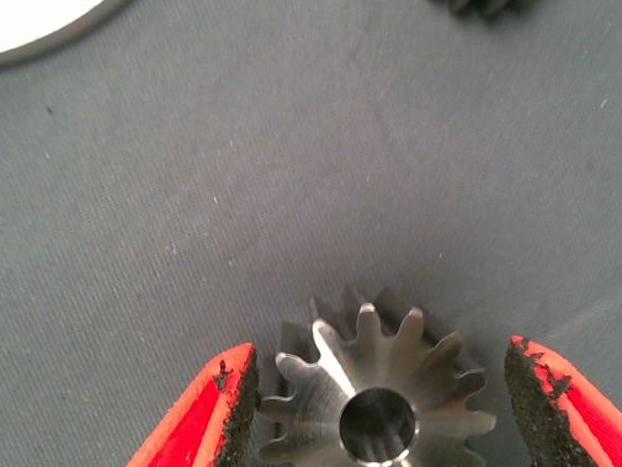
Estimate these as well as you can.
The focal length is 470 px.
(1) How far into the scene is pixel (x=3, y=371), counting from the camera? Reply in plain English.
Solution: Close to 12.9 centimeters.
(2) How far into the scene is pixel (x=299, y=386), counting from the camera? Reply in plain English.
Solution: Close to 9.0 centimeters.
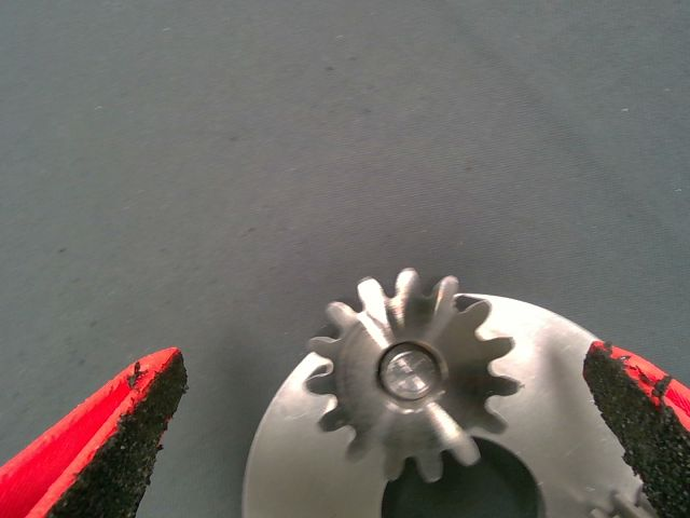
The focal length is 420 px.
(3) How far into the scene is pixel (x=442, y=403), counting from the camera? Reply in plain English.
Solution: Close to 9.7 centimeters.
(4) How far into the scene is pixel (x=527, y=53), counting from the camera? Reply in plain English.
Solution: Close to 13.7 centimeters.
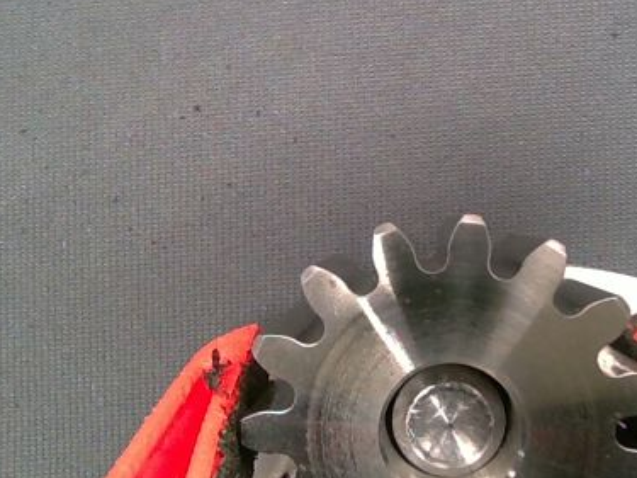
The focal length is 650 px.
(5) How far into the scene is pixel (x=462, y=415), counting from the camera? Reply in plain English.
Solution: Close to 7.7 centimeters.
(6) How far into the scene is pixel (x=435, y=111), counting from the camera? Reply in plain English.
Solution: Close to 11.4 centimeters.
